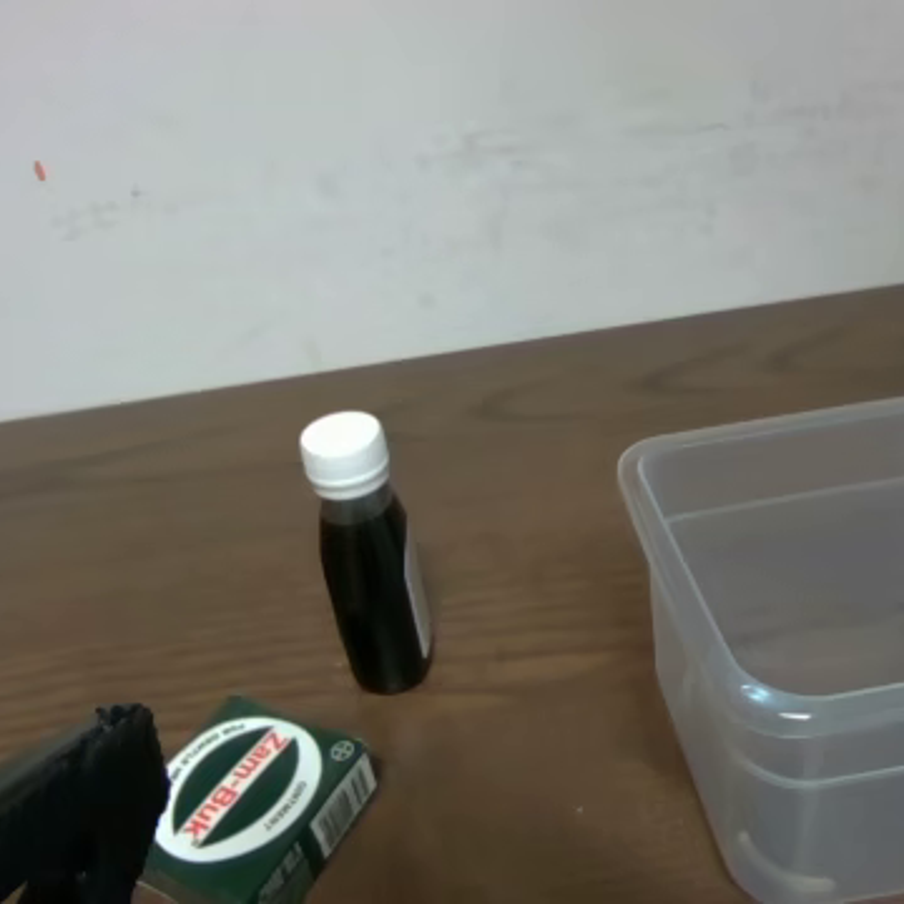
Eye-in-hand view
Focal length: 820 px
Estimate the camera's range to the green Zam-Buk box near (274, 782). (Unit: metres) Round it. 0.28 metres
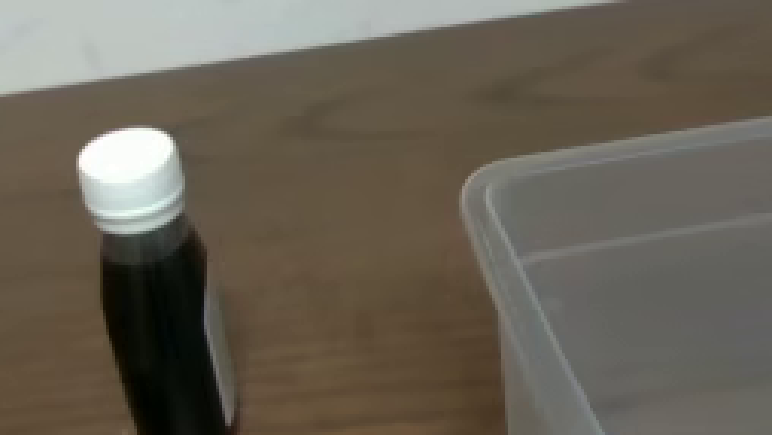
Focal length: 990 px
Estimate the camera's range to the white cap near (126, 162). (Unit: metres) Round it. 0.30 metres
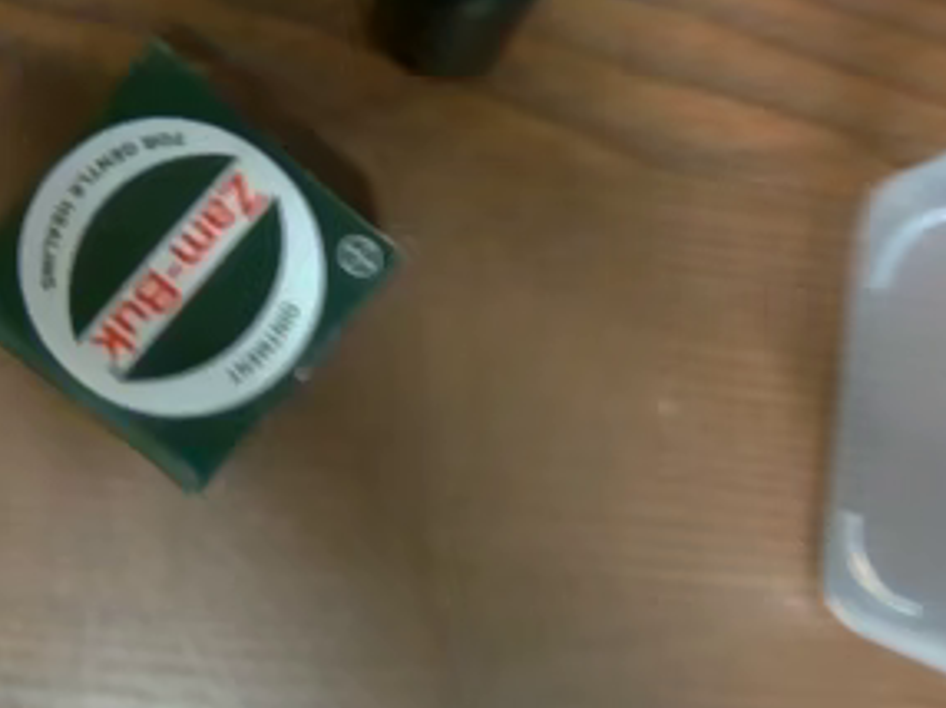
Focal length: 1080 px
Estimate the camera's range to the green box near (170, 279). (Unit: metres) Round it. 0.20 metres
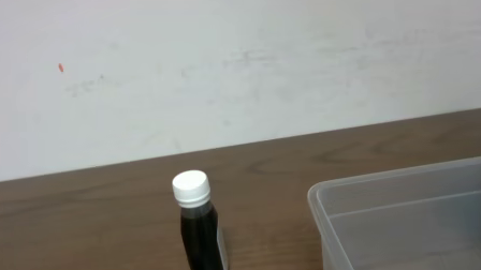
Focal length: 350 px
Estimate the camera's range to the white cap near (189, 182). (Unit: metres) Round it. 0.30 metres
